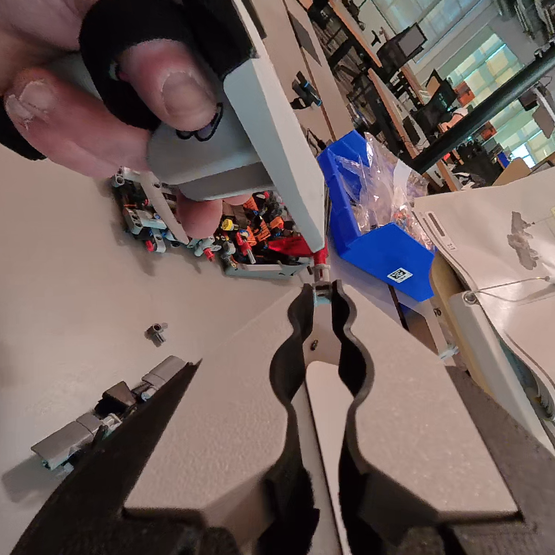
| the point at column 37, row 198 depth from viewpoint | 31.7 centimetres |
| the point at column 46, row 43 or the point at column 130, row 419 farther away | The point at column 46, row 43 |
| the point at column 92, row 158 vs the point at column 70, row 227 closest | The point at column 92, row 158 |
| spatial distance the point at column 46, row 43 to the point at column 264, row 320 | 15.1 centimetres |
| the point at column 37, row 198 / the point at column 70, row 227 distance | 2.7 centimetres |
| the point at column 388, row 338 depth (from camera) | 9.9 centimetres |
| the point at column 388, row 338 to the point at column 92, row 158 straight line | 15.0 centimetres |
